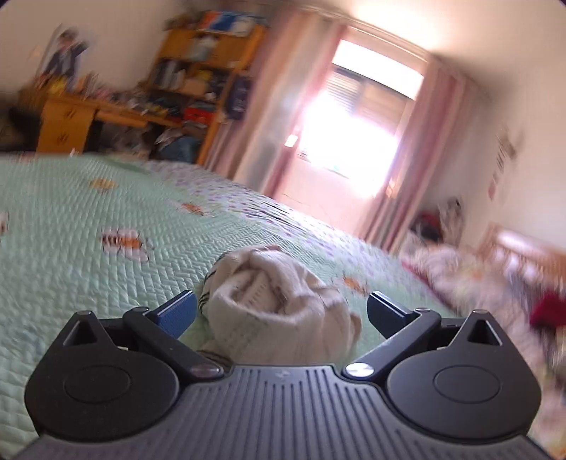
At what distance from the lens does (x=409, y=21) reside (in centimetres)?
168.5

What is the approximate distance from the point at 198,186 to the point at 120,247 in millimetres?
846

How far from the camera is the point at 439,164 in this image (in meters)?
2.244

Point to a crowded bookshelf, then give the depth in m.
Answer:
(209, 71), 2.214 m

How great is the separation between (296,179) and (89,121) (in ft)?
6.350

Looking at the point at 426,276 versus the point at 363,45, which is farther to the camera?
the point at 363,45

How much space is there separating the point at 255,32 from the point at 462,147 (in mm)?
2362

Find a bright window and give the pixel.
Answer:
(364, 117)

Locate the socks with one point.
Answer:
(272, 304)

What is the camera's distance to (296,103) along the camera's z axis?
2.355 meters

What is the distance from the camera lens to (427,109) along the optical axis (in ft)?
7.092

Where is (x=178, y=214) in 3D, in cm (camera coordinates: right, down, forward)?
(-30.0, -4.4, 71.1)

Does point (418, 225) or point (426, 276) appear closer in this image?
point (426, 276)

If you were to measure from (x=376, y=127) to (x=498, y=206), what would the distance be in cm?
152.5

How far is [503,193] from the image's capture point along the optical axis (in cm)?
155.4

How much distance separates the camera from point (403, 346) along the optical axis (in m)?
0.064

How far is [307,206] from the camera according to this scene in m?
2.622

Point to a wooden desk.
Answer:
(81,113)

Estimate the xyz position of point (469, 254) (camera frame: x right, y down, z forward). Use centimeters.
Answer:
(110.7, 14.3, 128.2)

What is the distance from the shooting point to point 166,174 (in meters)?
1.147

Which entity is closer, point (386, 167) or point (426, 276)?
point (426, 276)
